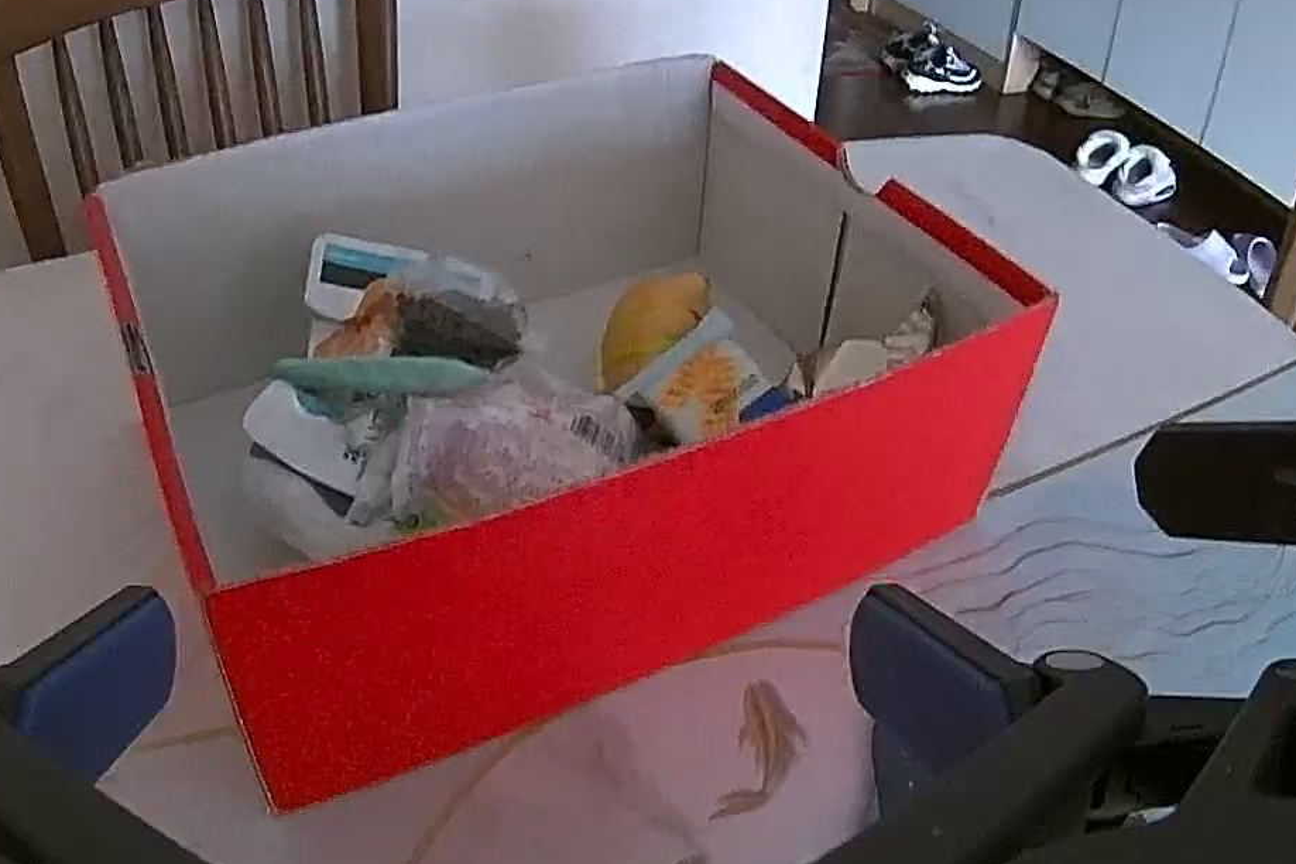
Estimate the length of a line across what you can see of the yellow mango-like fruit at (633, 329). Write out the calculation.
Physical size ~ 5.6 cm
Edge pixels: (597, 359), (701, 274)
Apparent size = sqrt((701 - 597)**2 + (359 - 274)**2) = 134 px
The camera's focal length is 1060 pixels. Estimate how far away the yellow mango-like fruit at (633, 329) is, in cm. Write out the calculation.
Distance = focal length * physical size / apparent size = 1060 * 5.6 / 134 = 44.3 cm
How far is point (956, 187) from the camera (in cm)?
60.0
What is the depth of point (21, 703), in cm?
9.4
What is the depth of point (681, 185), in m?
0.493
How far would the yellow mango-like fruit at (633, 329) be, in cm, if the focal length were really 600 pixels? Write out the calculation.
Distance = focal length * physical size / apparent size = 600 * 5.6 / 134 = 25.1 cm
